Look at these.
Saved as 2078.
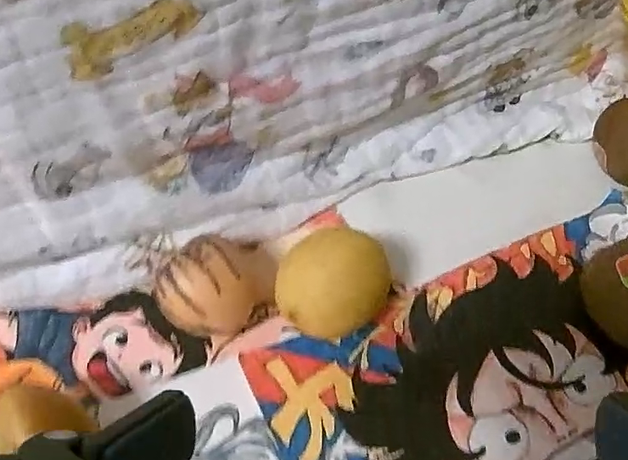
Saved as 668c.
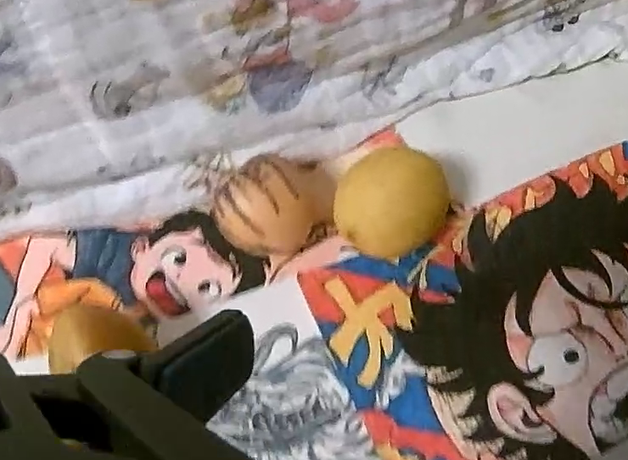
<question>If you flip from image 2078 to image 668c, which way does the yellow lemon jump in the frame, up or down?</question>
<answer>Up.</answer>
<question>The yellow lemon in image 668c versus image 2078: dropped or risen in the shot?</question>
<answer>Risen.</answer>
